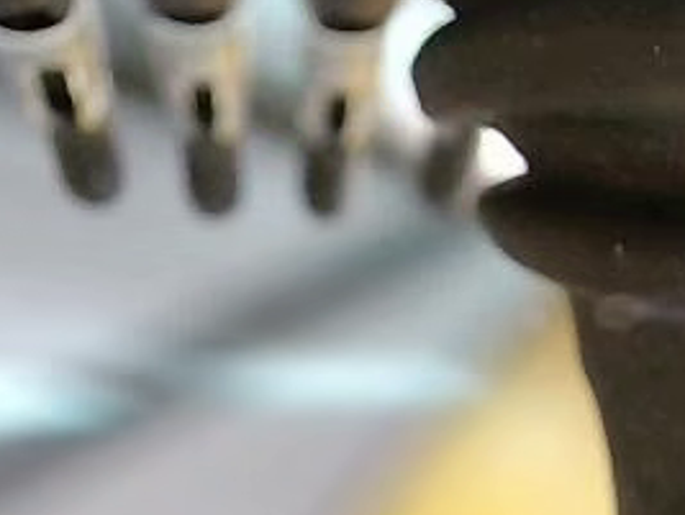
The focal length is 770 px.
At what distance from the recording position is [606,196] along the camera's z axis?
7.3 cm

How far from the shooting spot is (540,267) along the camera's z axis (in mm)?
81

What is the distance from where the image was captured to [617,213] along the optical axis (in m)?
0.073

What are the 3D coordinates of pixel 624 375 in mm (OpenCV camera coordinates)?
(29, 13, 86)

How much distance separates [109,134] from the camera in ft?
0.538

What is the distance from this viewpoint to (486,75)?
6.9 centimetres

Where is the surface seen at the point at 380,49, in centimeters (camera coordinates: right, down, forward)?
(0.6, -3.6, 14.4)

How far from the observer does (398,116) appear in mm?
415

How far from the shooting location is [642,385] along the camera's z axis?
3.32 inches

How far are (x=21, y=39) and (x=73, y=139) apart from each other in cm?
3.2

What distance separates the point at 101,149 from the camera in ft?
0.543

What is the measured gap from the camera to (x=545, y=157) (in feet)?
0.253

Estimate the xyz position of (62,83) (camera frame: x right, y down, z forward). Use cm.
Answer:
(-5.1, -3.2, 14.2)
